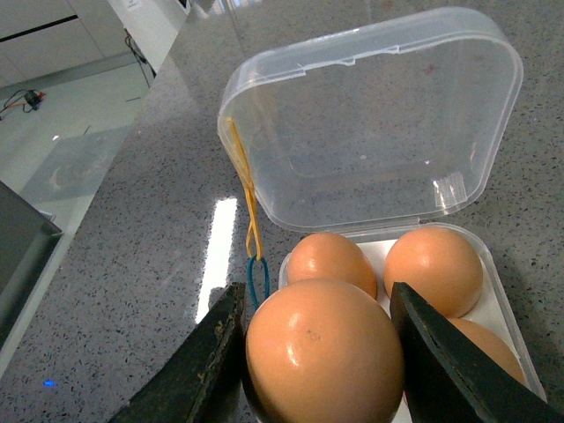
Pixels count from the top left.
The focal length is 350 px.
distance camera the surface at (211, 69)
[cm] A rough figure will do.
Around 44 cm.
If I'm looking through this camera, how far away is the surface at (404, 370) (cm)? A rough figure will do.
Around 8 cm.
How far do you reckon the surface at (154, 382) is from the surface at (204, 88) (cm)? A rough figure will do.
Around 40 cm.
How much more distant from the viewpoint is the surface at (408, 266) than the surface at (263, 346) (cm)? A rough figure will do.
Around 6 cm.
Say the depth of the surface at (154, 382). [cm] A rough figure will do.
Around 6 cm.
